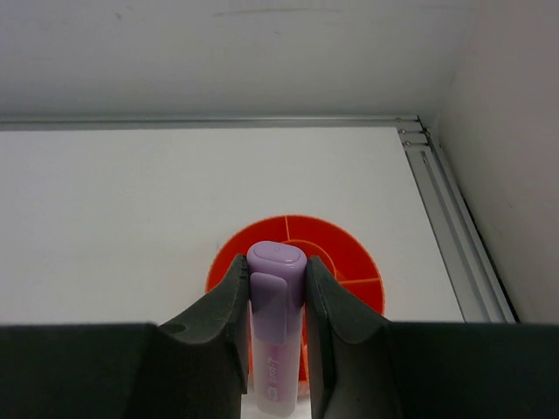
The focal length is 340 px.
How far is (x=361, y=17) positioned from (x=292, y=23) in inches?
3.82

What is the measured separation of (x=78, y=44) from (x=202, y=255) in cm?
36.9

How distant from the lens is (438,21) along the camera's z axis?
0.483m

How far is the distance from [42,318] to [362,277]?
0.330m

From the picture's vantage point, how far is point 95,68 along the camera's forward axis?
0.523m

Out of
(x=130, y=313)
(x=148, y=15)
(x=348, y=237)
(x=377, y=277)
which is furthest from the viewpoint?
(x=148, y=15)

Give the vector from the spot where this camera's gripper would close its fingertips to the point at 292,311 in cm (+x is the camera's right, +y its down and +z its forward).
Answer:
(0.5, 1.6, -1.2)

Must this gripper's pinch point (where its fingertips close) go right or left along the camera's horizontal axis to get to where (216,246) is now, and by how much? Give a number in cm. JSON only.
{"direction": "left", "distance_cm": 7.9}

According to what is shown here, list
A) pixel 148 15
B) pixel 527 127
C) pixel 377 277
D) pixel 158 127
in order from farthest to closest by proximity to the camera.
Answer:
1. pixel 158 127
2. pixel 148 15
3. pixel 527 127
4. pixel 377 277

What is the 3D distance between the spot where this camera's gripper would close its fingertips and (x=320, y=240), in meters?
0.174

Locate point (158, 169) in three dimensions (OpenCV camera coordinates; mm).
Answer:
(-176, -59, 482)

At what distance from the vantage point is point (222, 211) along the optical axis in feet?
1.450

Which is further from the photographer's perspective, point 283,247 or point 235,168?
point 235,168

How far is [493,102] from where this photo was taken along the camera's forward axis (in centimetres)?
45.4

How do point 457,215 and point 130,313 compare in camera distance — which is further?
point 457,215

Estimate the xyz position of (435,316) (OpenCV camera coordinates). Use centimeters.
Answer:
(16.3, 11.3, 36.8)

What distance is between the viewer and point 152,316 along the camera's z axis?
1.180 ft

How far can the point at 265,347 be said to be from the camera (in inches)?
5.92

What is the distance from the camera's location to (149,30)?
0.482 metres

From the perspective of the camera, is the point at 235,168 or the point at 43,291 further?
the point at 235,168

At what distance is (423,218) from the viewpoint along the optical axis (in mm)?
443

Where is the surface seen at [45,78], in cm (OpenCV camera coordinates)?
(-37.4, -20.9, 53.3)

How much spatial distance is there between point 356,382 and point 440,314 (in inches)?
14.23

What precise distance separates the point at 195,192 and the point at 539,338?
45.2cm

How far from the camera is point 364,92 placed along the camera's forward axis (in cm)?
56.9

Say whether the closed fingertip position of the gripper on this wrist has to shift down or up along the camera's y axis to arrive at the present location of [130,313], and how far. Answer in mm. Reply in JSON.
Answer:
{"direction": "down", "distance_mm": 84}

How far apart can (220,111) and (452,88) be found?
0.384 metres
